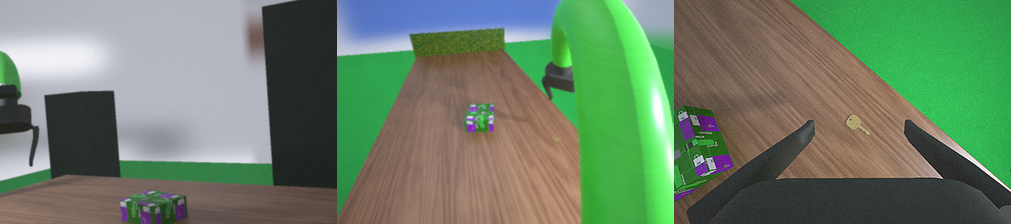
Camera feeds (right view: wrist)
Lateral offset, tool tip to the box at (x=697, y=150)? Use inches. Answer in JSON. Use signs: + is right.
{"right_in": -11.0}
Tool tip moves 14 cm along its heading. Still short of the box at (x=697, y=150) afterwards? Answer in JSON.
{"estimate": false}
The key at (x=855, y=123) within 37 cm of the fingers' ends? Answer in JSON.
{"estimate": true}
